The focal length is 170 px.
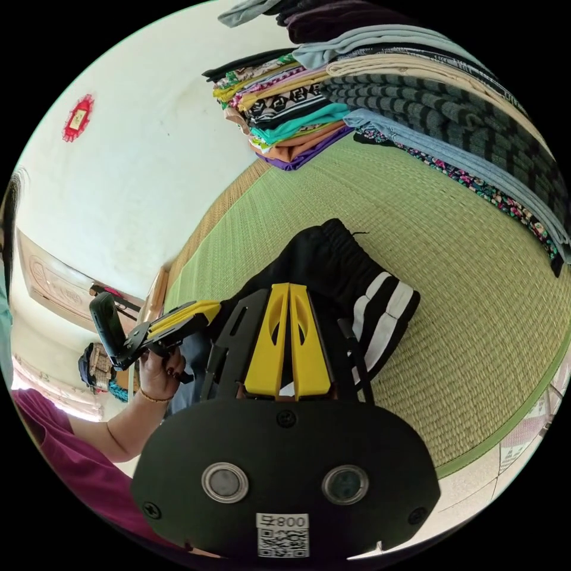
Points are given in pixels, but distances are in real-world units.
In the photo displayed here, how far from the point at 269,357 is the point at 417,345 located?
0.160 metres

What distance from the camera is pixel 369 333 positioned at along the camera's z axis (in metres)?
0.133

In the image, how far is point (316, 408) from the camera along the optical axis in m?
0.047

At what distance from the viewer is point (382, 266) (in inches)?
7.67

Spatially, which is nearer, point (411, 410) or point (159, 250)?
point (411, 410)

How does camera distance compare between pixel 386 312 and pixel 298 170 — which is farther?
pixel 298 170

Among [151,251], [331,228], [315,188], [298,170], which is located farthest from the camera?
[151,251]

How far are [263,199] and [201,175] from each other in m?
0.604

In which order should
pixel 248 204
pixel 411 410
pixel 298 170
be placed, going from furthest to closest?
1. pixel 248 204
2. pixel 298 170
3. pixel 411 410

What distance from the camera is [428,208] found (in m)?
0.170

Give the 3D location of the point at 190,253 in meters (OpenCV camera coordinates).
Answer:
(-0.545, -0.195, 0.822)

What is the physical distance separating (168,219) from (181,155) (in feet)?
1.365

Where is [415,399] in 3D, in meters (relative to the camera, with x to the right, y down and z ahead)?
(0.128, 0.111, 0.115)

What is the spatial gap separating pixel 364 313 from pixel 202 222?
1.049 metres

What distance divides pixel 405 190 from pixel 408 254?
12.7cm

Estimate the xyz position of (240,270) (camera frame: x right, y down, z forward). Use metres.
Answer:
(-0.122, -0.047, 0.415)

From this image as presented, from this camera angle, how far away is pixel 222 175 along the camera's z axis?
0.796 metres

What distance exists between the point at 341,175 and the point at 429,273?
0.285m

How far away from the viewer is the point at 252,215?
1.665 ft

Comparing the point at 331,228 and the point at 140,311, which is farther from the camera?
the point at 140,311

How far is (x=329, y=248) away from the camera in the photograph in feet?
0.668

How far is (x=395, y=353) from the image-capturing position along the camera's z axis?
0.489 ft

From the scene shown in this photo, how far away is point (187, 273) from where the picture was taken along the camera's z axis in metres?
0.721
